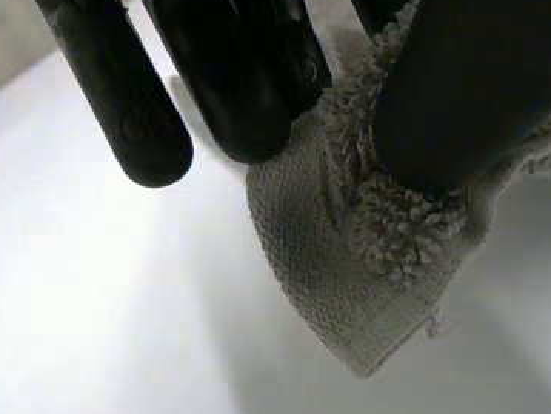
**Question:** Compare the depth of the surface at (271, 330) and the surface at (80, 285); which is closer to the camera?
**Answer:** The surface at (271, 330).

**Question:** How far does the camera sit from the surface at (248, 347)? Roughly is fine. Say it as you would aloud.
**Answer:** Nine inches.

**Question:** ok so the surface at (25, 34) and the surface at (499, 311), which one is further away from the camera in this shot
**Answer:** The surface at (25, 34).

